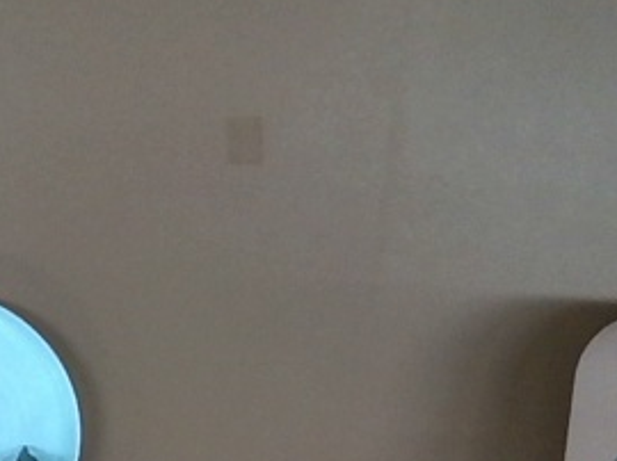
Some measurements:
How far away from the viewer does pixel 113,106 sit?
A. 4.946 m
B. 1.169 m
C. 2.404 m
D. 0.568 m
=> D. 0.568 m
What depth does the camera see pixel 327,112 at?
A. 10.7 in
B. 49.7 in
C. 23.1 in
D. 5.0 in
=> C. 23.1 in
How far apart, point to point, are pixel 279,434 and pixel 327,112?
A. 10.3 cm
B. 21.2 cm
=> B. 21.2 cm
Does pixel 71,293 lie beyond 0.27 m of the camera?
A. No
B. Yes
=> B. Yes
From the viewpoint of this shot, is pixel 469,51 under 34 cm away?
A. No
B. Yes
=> A. No
